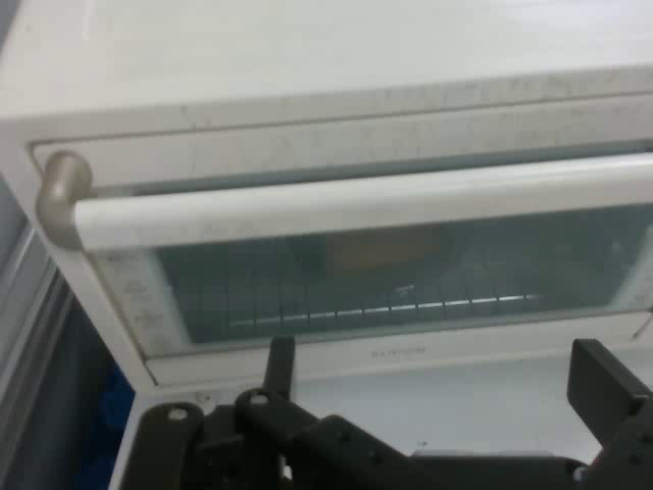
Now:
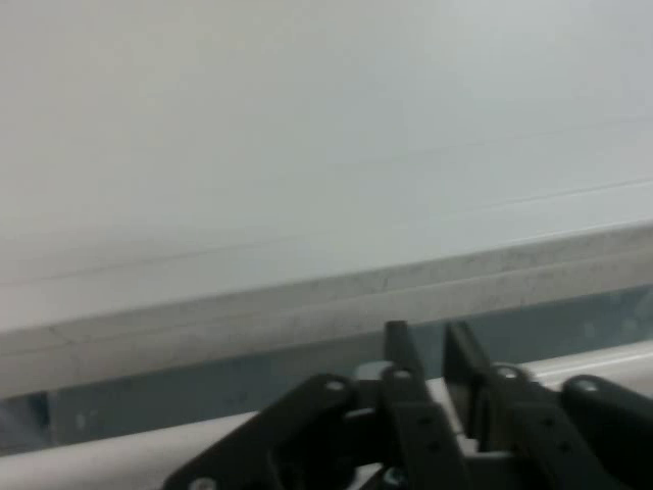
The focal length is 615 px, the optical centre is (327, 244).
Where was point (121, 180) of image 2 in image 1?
[235, 19]
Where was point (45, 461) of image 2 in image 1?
[173, 200]
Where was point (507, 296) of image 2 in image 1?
[544, 132]
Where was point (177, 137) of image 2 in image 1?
out of view
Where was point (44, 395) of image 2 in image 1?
[162, 187]
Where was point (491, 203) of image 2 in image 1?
[535, 45]
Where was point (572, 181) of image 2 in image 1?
[603, 33]
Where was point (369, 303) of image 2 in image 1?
[429, 123]
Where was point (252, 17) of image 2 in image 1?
out of view
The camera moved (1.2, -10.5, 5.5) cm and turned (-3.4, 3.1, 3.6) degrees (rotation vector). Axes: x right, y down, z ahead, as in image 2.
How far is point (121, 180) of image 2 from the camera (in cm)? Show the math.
Match in image 1: (235, 19)
Lens distortion: small
Corrected for the turn = (235, 19) rotated by (3.4, -3.1, -3.6) degrees = (182, -18)
Shift in y = -18 − 180 = -198 px
Pixels from centre = -18 − 244 = -262 px
Depth = (focal length × move down − pixels from centre × move ahead) ÷ shift = (615 × (-10.5) − (-262) × 5.5) ÷ (-198) = (-6457.5 − (-1441)) ÷ (-198) = -5016.5 ÷ (-198) = 25.3 cm
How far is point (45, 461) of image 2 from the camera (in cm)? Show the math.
Match in image 1: (173, 200)
Lens distortion: small
Corrected for the turn = (173, 200) rotated by (3.4, -3.1, -3.6) degrees = (132, 173)
Shift in y = 173 − 461 = -288 px
Pixels from centre = 173 − 244 = -71 px
Depth = (focal length × move down − pixels from centre × move ahead) ÷ shift = (615 × (-10.5) − (-71) × 5.5) ÷ (-288) = (-6457.5 − (-390.5)) ÷ (-288) = -6067 ÷ (-288) = 21.1 cm
